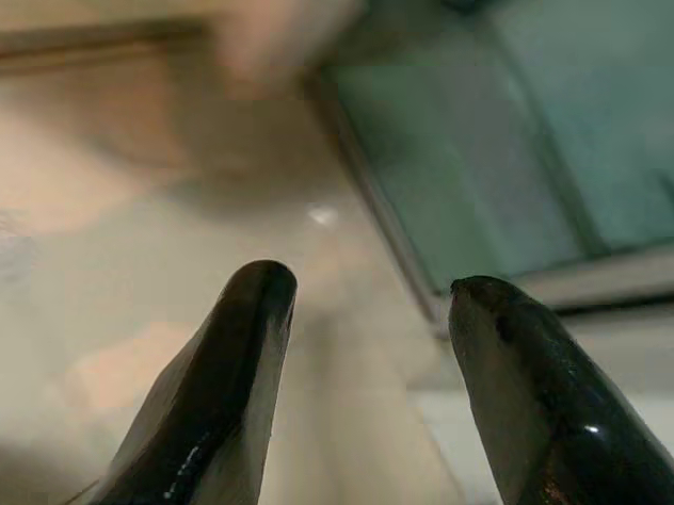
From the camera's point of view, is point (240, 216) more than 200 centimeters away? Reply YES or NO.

NO

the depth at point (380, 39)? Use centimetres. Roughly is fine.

About 91 centimeters.

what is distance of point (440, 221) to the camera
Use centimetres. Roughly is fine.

It's roughly 98 centimeters from the lens.

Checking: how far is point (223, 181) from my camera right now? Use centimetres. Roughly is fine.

I'd estimate 82 centimeters.

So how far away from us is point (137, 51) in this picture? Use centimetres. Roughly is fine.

That's 82 centimeters.

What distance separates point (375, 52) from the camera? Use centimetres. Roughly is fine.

It's about 92 centimeters away.

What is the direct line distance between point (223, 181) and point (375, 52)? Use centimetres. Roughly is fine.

Looks like 44 centimeters.

